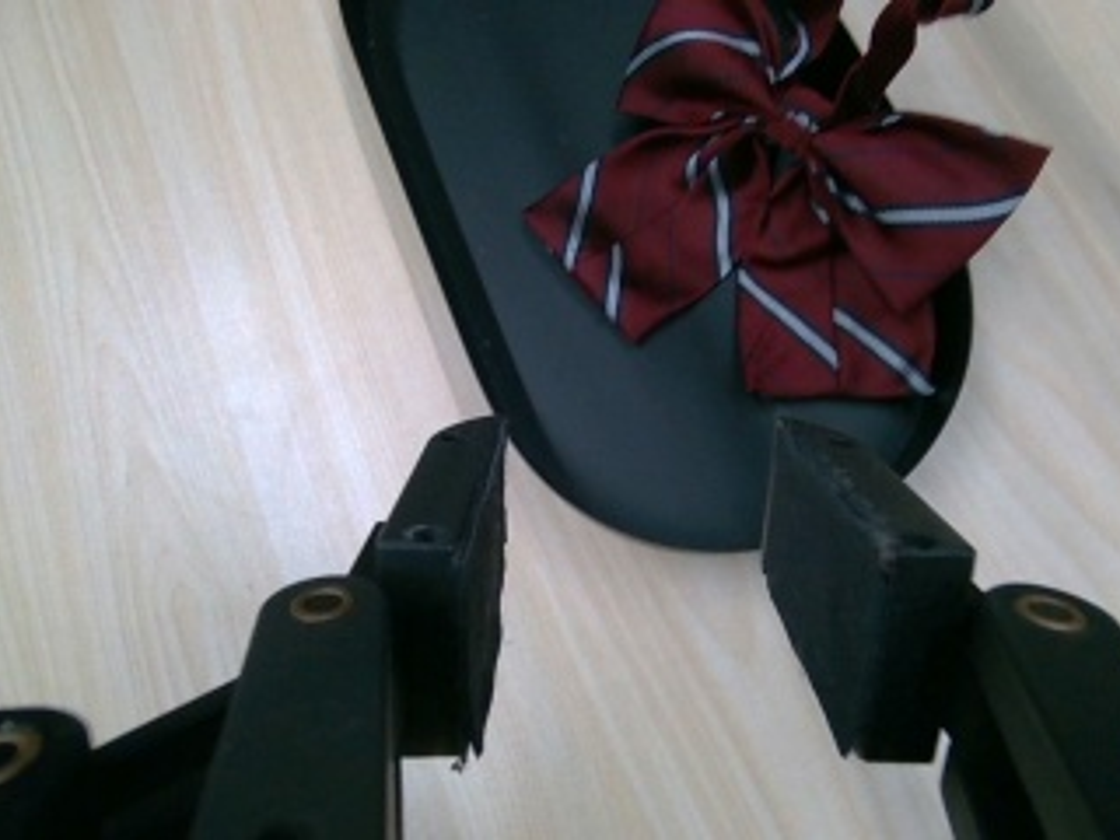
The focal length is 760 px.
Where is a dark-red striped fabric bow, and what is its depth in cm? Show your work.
Position in the image: (803, 197)
Edges: (625, 80), (974, 250)
Size in the image = sqrt((974 - 625)^2 + (250 - 80)^2) = 388 px
Physical size ≈ 12.5 cm
Distance from the camera = focal length * physical size / size in the image = 760 * 12.5 / 388 = 24.5 cm
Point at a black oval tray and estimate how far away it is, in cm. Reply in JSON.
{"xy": [642, 432], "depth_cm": 25.4}
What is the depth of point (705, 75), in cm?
24.0
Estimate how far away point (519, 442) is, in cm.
25.4
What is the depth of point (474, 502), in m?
0.080
